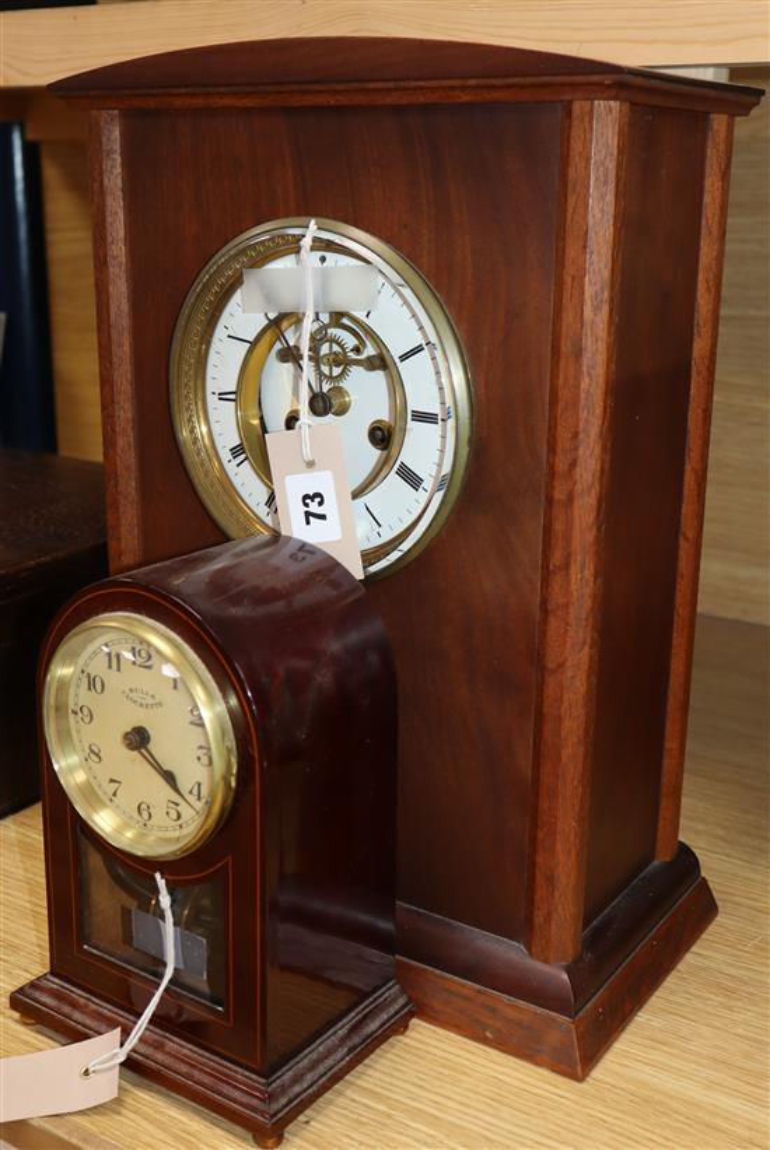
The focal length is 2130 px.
Need depth of the skeleton clock dial at (347, 388) from the camera. Tell me briefly.
Approximately 0.889m.
In this picture, how far from the camera is the brass clock bezel at (195, 377)? Tell me briefly.
0.930m, roughly.
Which is at a greater distance from the camera, point (696, 828) or the white auction tag at (315, 493)? Tell me briefly.
Looks like point (696, 828).
Estimate the camera's range to the large wooden mantel clock at (454, 452). Tell me briefly.
Maybe 0.860m.
Q: distance between the brass clock bezel at (195, 377) and point (251, 805)? Tell me briefly.
0.214m
Determine whether point (322, 834) is positioned at a distance of less than 1.6m from the camera. Reply YES or NO.
YES.
